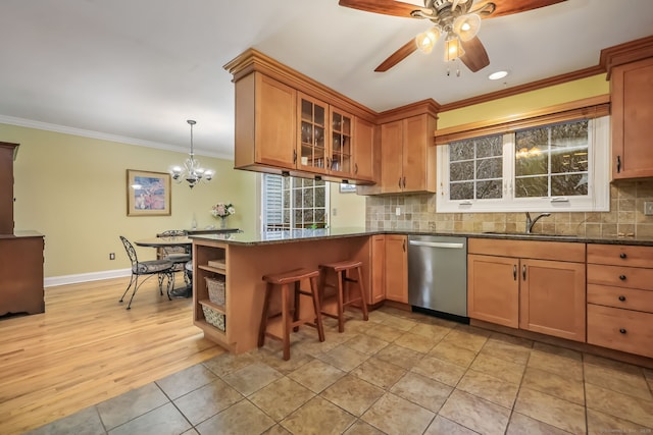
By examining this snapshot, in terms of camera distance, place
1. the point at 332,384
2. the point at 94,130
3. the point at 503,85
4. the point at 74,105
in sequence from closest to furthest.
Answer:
the point at 332,384
the point at 503,85
the point at 74,105
the point at 94,130

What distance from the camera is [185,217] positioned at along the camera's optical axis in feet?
18.5

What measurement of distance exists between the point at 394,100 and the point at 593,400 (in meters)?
2.98

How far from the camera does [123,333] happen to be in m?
2.59

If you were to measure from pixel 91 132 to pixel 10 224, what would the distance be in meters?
1.92

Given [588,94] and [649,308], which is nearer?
[649,308]

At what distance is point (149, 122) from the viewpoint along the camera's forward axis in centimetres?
411

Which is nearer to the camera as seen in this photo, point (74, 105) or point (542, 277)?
point (542, 277)

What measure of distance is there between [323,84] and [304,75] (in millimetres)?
266

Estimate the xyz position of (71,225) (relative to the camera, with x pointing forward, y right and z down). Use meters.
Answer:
(4.42, -4.00, 0.13)

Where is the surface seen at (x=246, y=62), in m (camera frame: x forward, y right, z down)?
(2.35, -0.67, -1.30)

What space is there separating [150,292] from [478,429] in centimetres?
403

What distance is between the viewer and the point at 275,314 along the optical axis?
8.58 feet

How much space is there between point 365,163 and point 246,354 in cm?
247

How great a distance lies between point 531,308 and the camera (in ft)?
7.73

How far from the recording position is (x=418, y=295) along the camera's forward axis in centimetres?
300

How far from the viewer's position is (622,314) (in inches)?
78.8

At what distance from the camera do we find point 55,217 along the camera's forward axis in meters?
4.29

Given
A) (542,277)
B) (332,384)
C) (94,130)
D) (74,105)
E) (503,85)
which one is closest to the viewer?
(332,384)

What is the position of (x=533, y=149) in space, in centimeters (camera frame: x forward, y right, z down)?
(285, 209, -69)

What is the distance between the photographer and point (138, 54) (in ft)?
7.72

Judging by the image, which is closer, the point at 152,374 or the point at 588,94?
the point at 152,374

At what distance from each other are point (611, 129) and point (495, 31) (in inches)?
52.7
